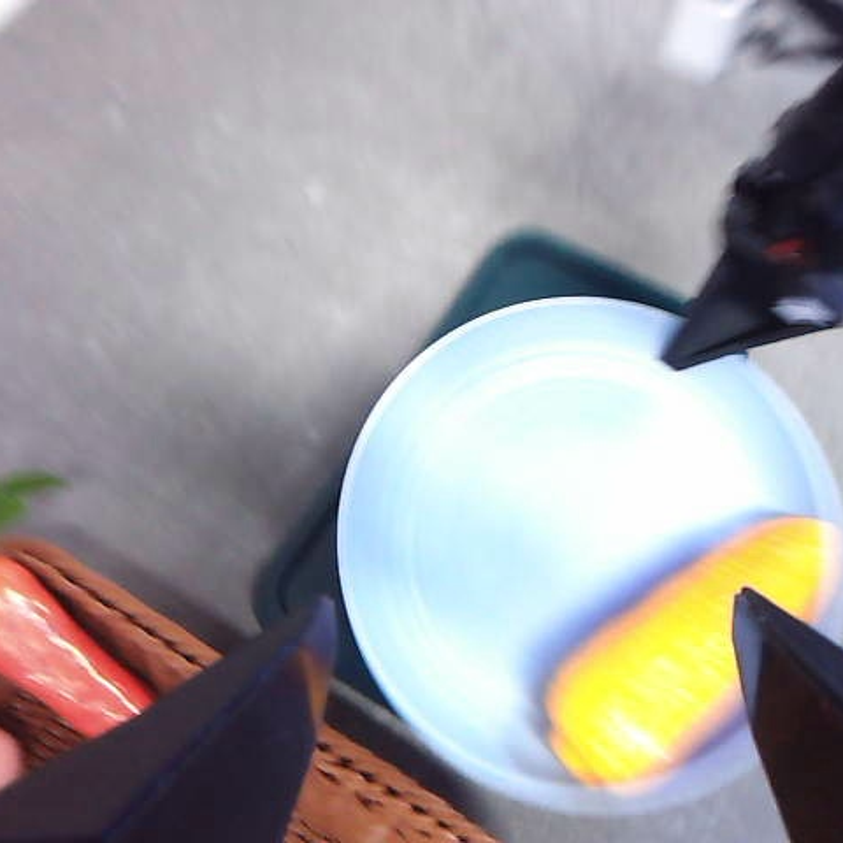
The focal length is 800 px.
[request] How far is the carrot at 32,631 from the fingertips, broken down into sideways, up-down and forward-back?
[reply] 21 centimeters left, 12 centimeters down, 17 centimeters forward
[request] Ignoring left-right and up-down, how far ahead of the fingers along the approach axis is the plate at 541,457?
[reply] 21 centimeters
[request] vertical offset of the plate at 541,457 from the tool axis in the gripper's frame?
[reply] 6 centimeters down
